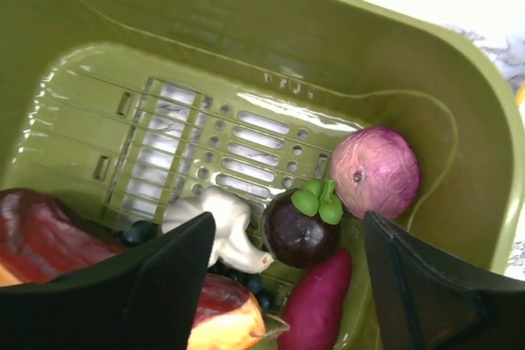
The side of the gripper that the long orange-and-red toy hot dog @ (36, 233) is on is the left.
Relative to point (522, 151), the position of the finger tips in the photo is lower.
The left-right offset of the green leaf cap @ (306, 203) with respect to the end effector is 1.0 centimetres to the right.
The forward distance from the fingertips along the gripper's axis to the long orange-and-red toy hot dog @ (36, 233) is 3.5 centimetres.
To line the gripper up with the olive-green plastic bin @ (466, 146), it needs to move 10.5 centimetres to the right.
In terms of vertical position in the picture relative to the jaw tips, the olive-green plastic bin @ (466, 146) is further up.
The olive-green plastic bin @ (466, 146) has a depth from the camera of 18.8 centimetres.
